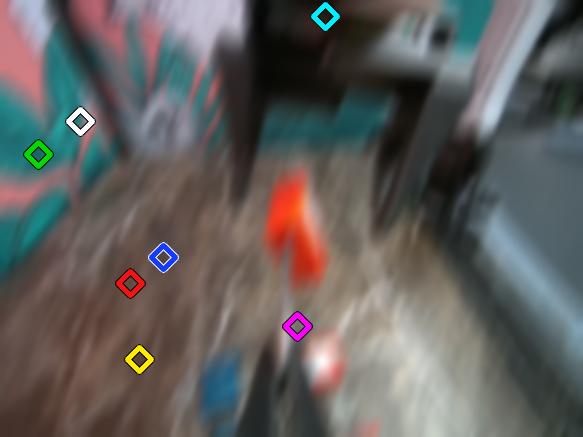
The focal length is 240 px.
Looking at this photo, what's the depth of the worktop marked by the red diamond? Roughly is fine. 37 cm.
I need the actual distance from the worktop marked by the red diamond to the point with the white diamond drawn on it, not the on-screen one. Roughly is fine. 46 cm.
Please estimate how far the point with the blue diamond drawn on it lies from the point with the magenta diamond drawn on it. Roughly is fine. 25 cm.
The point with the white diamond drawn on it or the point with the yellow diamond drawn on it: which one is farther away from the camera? The point with the white diamond drawn on it.
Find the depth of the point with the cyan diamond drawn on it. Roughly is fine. 11 cm.
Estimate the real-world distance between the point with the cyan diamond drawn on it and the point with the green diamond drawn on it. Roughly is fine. 65 cm.
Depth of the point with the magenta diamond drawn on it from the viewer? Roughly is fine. 32 cm.
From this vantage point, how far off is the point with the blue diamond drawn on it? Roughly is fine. 41 cm.
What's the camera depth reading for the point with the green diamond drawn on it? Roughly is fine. 48 cm.
